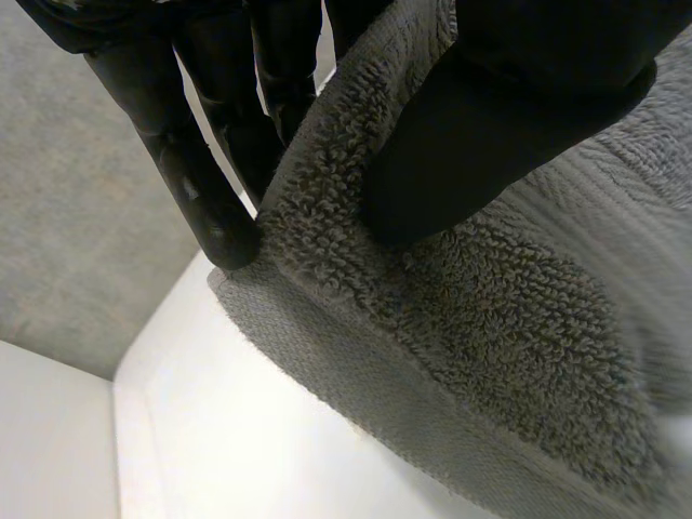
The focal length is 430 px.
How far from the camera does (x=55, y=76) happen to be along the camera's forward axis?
1.749 feet

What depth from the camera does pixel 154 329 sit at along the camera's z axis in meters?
0.632

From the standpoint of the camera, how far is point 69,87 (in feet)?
1.781

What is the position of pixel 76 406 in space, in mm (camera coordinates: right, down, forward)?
(-352, 186, 546)

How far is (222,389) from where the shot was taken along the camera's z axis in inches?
16.84

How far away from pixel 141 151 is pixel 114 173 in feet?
0.157

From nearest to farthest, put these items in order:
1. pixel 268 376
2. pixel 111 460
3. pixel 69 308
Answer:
pixel 268 376 < pixel 111 460 < pixel 69 308

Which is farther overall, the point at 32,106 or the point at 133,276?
the point at 133,276

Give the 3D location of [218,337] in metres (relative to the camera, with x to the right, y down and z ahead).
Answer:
(-0.148, 0.087, 0.491)

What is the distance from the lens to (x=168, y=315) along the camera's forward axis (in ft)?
2.055

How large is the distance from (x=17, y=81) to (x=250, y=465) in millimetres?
536

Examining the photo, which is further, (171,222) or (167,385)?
(171,222)

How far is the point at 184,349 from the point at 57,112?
0.348 meters

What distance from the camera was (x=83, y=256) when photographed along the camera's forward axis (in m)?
0.601

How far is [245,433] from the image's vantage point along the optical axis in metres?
0.370

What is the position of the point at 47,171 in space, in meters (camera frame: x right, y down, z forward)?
(-0.396, -0.121, 0.554)

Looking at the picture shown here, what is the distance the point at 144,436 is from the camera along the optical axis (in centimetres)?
48.2

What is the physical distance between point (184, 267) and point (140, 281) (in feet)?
0.221

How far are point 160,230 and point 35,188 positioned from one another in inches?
6.42

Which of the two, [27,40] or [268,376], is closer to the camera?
[268,376]

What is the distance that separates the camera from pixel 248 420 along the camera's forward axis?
1.236 feet

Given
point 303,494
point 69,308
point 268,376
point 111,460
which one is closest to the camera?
point 303,494

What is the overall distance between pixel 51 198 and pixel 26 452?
0.318m
